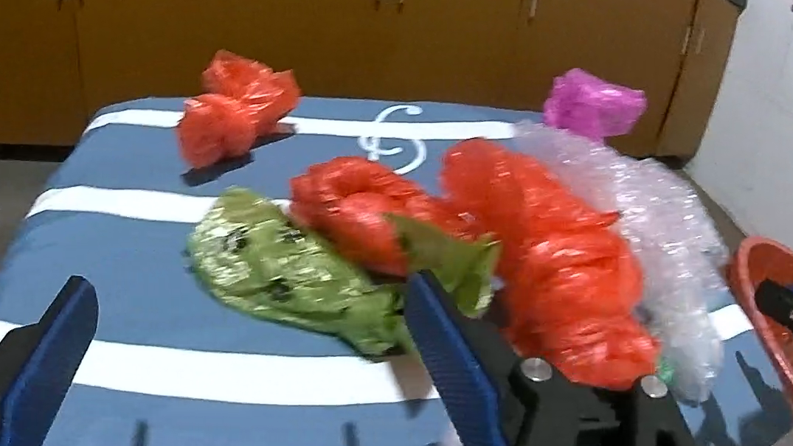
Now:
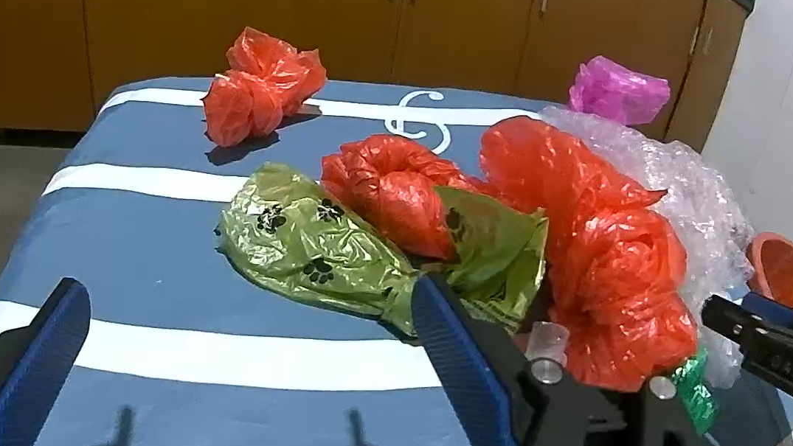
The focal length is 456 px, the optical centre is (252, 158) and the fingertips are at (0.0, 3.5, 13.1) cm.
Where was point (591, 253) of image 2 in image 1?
[537, 278]
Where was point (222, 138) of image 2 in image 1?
[195, 161]
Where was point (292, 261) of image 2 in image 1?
[254, 281]
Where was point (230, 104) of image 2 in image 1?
[202, 128]
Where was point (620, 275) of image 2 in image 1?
[564, 301]
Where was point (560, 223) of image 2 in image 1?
[511, 246]
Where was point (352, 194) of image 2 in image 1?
[316, 215]
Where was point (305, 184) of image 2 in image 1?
[269, 207]
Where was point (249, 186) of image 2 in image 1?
[216, 209]
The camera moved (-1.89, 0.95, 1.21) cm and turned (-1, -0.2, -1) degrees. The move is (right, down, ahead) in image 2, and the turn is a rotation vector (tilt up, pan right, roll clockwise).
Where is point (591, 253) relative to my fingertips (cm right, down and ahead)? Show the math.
Same point in image 1: (537, 278)
Lens distortion: too large to triangulate
Depth by eye: about 13.8 cm
Right of the camera: about 13.2 cm
Down from the camera: about 3.7 cm
From the fingertips = (right, down, depth) - fingertips = (13.2, 3.7, 13.8) - (0.0, 3.5, 13.1) = (13.2, 0.2, 0.7) cm
If I closed now, would that point be between the fingertips? no
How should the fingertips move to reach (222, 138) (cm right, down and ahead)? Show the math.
Same point in image 1: (195, 161)
Lens distortion: small
Corrected for the turn = (195, 161) rotated by (1, 0.2, 1) degrees = (197, 152)
Disparity in x = 197 - 222 = -25 px
Pixels from centre = 197 - 252 = -55 px
Depth = (focal length * move right - pixels from centre * move ahead) / disparity = (456 * (-1.89) - (-55) * 1.21) / (-25) = (-861.84 - (-66.55)) / (-25) = -795.29 / (-25) = 31.8 cm
Right of the camera = (x - centre x) * depth / focal length = (222 - 252) * 31.8 / 456 = -2.1 cm
Down from the camera = (y - centre y) * depth / focal length = (138 - 158) * 31.8 / 456 = -1.4 cm
From the fingertips = (right, down, depth) - fingertips = (-2.1, -1.4, 31.8) - (0.0, 3.5, 13.1) = (-2.1, -4.9, 18.7) cm
If I closed now, would that point be between the fingertips? no
